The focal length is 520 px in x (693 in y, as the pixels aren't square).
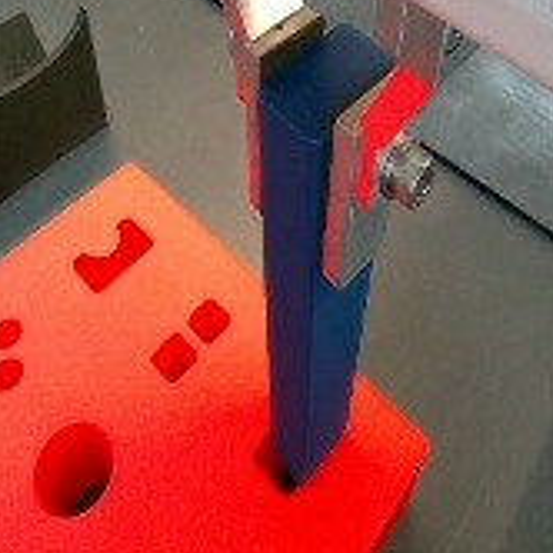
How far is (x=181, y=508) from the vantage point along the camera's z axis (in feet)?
0.738

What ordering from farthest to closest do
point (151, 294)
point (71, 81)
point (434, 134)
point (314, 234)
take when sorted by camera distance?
1. point (434, 134)
2. point (71, 81)
3. point (151, 294)
4. point (314, 234)

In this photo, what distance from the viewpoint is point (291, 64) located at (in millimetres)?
132

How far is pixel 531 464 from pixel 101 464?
23.8 centimetres

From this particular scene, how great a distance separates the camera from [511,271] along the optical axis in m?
0.372

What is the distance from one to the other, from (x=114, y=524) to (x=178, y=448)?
0.122 ft

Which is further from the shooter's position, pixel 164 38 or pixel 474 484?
pixel 164 38

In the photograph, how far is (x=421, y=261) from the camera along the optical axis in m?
0.374

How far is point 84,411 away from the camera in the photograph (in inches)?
9.75

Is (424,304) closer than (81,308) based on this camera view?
No

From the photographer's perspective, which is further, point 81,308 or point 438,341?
point 438,341

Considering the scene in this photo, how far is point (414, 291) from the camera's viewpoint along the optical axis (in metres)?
0.360

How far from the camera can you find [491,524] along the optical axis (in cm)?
27.6

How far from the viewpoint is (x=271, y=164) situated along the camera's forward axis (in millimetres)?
135

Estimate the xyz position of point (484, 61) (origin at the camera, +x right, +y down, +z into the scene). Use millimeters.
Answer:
(163, -126, 415)

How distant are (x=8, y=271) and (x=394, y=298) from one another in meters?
0.239

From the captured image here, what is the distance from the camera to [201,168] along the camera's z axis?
1.375 feet

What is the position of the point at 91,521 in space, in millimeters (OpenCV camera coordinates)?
(-80, 80, 221)

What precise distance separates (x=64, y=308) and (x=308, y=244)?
7.33 inches

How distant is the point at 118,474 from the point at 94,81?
272 mm

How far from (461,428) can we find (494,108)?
0.675ft

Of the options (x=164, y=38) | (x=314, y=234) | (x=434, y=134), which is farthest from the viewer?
(x=164, y=38)

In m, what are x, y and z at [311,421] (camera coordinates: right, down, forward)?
(0.013, 0.041, 0.195)
